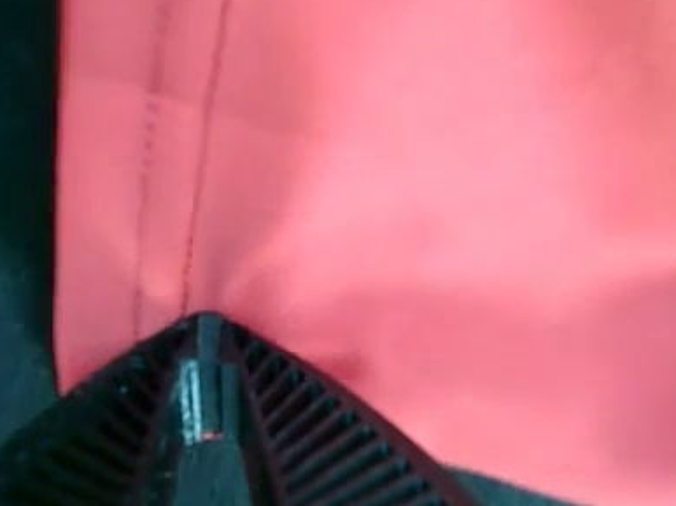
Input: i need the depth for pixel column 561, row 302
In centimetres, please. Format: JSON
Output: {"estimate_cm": 13.9}
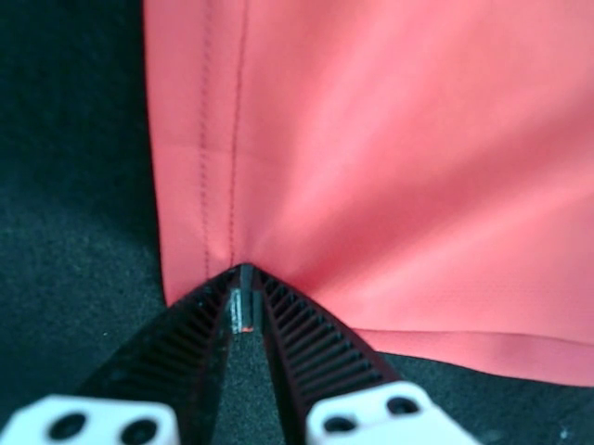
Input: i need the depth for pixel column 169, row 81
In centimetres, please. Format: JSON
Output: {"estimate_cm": 11.4}
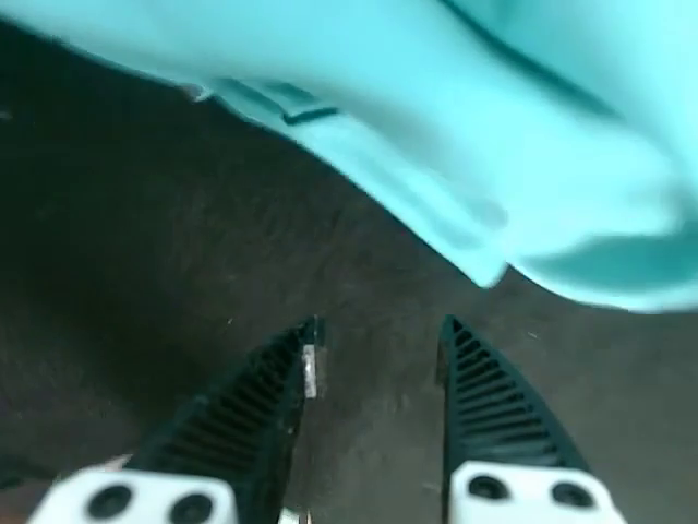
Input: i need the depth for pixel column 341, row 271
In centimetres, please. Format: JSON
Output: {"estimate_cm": 19.0}
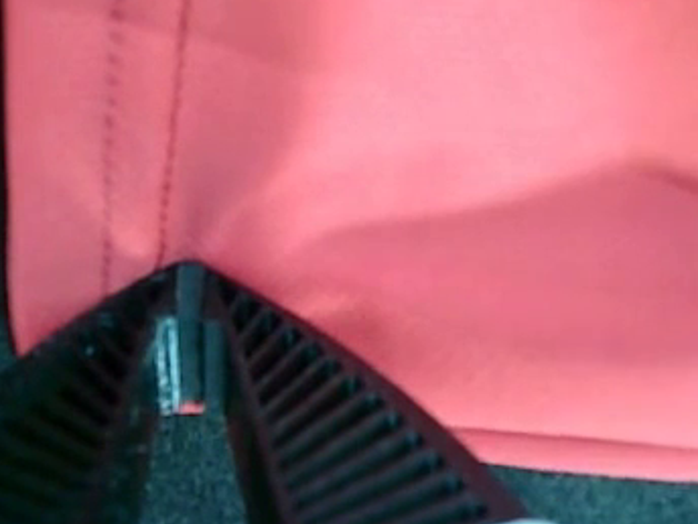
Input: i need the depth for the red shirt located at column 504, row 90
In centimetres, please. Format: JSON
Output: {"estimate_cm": 13.1}
